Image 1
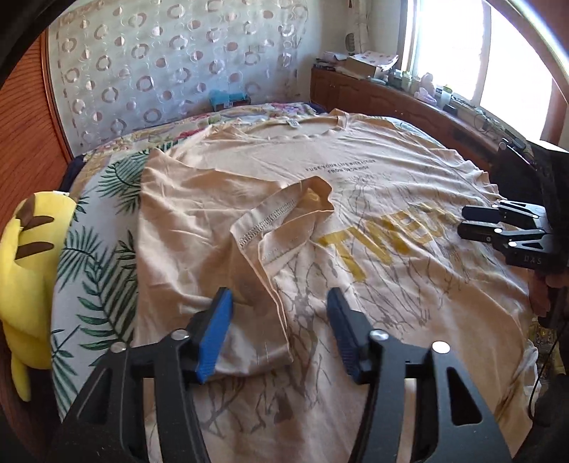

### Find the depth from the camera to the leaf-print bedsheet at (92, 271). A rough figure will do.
0.14 m

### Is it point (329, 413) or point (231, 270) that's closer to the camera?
point (329, 413)

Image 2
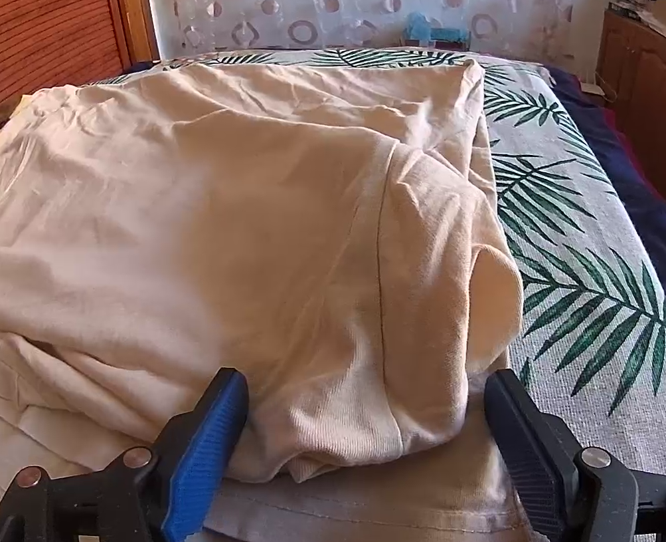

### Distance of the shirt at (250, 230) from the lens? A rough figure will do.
0.18 m

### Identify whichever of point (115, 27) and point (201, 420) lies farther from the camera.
point (115, 27)

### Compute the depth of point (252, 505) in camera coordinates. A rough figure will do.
0.11 m

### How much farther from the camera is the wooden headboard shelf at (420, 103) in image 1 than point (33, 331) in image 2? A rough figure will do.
0.85 m

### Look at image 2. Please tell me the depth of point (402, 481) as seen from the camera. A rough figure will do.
0.11 m

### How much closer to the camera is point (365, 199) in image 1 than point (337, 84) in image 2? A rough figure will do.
0.13 m

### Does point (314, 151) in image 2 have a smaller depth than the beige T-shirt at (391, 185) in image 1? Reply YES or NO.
YES

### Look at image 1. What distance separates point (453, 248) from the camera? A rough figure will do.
0.17 m

